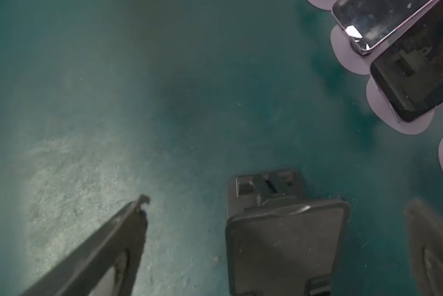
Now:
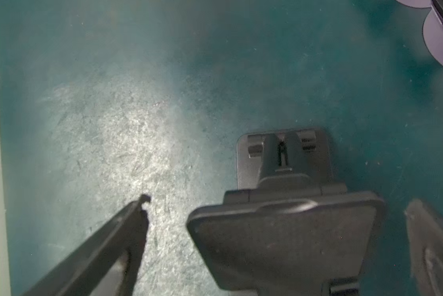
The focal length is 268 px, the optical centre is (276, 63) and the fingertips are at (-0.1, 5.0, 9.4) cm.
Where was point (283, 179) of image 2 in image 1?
[281, 199]
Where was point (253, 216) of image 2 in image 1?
[270, 217]
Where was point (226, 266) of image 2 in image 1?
[243, 268]
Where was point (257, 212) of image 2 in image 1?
[274, 214]
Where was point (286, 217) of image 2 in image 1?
[290, 218]
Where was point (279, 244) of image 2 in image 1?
[282, 242]
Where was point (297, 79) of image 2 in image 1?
[274, 129]
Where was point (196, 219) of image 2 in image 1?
[234, 222]
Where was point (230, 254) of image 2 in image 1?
[248, 253]
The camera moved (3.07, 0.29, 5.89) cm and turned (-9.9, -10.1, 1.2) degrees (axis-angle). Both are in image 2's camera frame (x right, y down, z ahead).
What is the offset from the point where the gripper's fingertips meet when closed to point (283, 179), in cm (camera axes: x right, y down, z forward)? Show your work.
Match in image 1: (281, 199)
Lens distortion: small
Corrected for the turn = (281, 199) rotated by (9.9, 10.1, -1.2) degrees = (329, 146)
Shift in x = 329 − 283 = 46 px
Pixels from centre = 329 − 276 = 53 px
Depth = (focal length × move right − pixels from centre × move ahead) / shift = (268 × 3.07 − 53 × 5.89) / 46 = (822.76 − 312.17) / 46 = 510.59 / 46 = 11.1 cm
Right of the camera ≈ 0.3 cm
Down from the camera ≈ 4.5 cm
Offset = (right, down, depth) − fingertips = (0.3, 4.5, 11.1) − (-0.1, 5.0, 9.4) = (0.4, -0.5, 1.7) cm
Between the fingers? no
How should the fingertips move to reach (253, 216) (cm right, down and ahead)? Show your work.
Match in image 1: (270, 217)
Lens distortion: small
Corrected for the turn = (270, 217) rotated by (9.9, 10.1, -1.2) degrees = (319, 161)
Shift in x = 319 − 253 = 66 px
Pixels from centre = 319 − 276 = 43 px
Depth = (focal length × move right − pixels from centre × move ahead) / shift = (268 × 3.07 − 43 × 5.89) / 66 = (822.76 − 253.27) / 66 = 569.49 / 66 = 8.6 cm
Right of the camera ≈ -0.8 cm
Down from the camera ≈ 4.6 cm
Offset = (right, down, depth) − fingertips = (-0.8, 4.6, 8.6) − (-0.1, 5.0, 9.4) = (-0.7, -0.4, -0.8) cm
Between the fingers? yes
